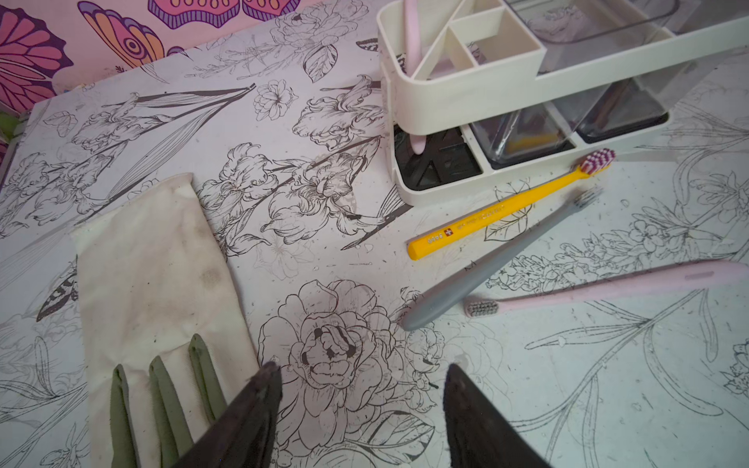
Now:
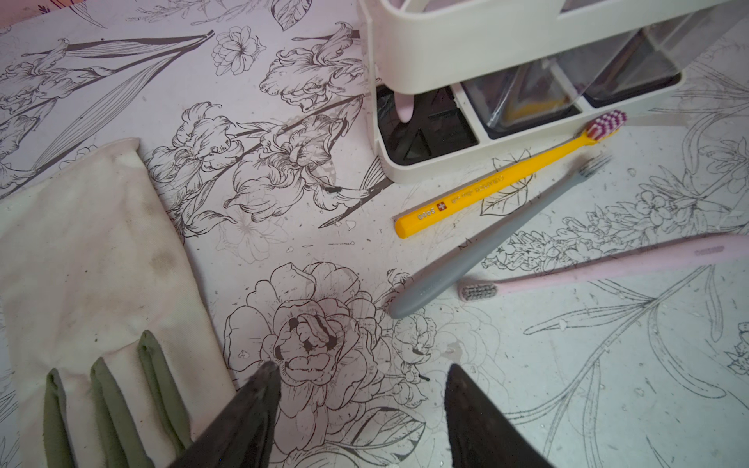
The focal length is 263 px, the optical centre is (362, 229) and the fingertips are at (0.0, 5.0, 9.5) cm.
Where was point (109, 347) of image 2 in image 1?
[165, 347]
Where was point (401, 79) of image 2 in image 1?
[412, 124]
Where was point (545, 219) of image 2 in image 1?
[544, 245]
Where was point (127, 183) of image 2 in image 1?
[183, 210]
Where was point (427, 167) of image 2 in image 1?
[437, 192]
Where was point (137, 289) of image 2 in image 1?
[189, 299]
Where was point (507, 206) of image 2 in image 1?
[508, 233]
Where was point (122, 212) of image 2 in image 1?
[178, 235]
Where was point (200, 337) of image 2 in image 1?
[239, 342]
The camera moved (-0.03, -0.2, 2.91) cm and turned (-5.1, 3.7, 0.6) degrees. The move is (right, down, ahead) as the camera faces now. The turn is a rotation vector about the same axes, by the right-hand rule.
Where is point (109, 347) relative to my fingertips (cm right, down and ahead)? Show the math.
Match in image 1: (165, 347)
Lens distortion: small
Without the rotation = (165, 347) rotated by (5.1, -3.7, -0.6) degrees = (146, 327)
Shift in x = 146 - 109 = 37 px
Pixels from centre = 146 - 362 = -216 px
Depth = (focal length × move right - pixels from centre × move ahead) / shift = (263 × (-0.03) - (-216) × 2.91) / 37 = (-7.89 - (-628.56)) / 37 = 620.67 / 37 = 16.8 cm
Right of the camera ≈ -16.2 cm
Down from the camera ≈ 7.1 cm
From the fingertips = (right, down, depth) - fingertips = (-16.2, 7.1, 16.8) - (0.0, 5.0, 9.5) = (-16.2, 2.1, 7.3) cm
Is that point where the fingertips would close? no
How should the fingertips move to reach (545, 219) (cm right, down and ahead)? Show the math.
Match in image 1: (544, 245)
Lens distortion: small
Without the rotation = (544, 245) rotated by (5.1, -3.7, -0.6) degrees = (520, 220)
Shift in x = 520 - 545 = -25 px
Pixels from centre = 520 - 362 = 158 px
Depth = (focal length × move right - pixels from centre × move ahead) / shift = (263 × (-0.03) - 158 × 2.91) / (-25) = (-7.89 - 459.78) / (-25) = -467.67 / (-25) = 18.7 cm
Right of the camera = (x - centre x) × depth / focal length = (545 - 362) × 18.7 / 263 = 13.0 cm
Down from the camera = (y - centre y) × depth / focal length = (219 - 229) × 18.7 / 263 = -0.7 cm
From the fingertips = (right, down, depth) - fingertips = (13.0, -0.7, 18.7) - (0.0, 5.0, 9.5) = (13.0, -5.7, 9.2) cm
Is that point where the fingertips would close? no
